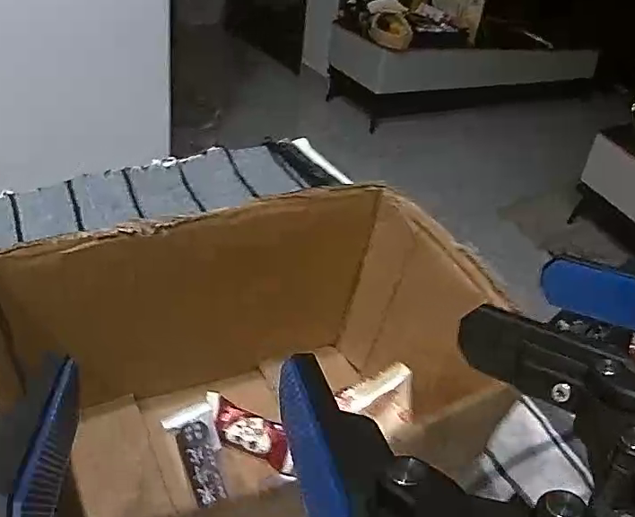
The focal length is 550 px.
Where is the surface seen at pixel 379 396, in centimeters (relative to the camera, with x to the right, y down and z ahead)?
(3.6, 7.5, 29.8)

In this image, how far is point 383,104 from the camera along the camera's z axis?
2.475 metres

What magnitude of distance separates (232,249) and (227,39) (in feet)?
10.514

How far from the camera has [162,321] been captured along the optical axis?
0.995 feet

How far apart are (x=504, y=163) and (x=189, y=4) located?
2.139m

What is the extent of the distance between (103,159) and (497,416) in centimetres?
135.1

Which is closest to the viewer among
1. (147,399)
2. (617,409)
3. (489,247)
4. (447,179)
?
(617,409)

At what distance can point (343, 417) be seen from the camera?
10.1 cm

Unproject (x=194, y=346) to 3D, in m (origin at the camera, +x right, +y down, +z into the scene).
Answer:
(-0.074, 0.054, 0.330)

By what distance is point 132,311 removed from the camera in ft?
0.937

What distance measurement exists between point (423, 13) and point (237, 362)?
2377 millimetres

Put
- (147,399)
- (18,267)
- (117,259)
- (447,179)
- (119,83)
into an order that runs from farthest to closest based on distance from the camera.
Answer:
(447,179)
(119,83)
(147,399)
(117,259)
(18,267)

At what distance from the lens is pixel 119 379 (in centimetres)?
31.7

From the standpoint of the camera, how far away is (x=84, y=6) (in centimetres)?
109.6

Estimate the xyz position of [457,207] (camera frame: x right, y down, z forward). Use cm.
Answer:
(53.4, -18.1, 202.7)

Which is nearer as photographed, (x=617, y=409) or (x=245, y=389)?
(x=617, y=409)

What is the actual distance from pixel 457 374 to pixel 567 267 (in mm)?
137

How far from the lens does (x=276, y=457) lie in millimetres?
331

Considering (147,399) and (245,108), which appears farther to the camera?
(245,108)

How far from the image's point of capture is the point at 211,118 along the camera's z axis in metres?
1.786

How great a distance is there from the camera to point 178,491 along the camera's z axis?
30.0cm

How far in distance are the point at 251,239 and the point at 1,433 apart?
0.718 feet

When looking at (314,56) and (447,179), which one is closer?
(447,179)
